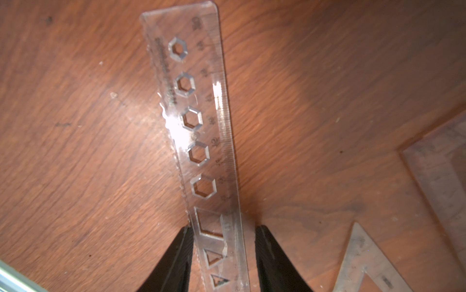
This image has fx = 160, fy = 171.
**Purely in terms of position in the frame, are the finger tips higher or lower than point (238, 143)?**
Lower.

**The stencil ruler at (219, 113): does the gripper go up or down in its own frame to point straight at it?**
Up.

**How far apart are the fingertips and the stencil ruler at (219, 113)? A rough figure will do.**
0.07 metres.

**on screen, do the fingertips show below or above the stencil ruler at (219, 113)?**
Below.

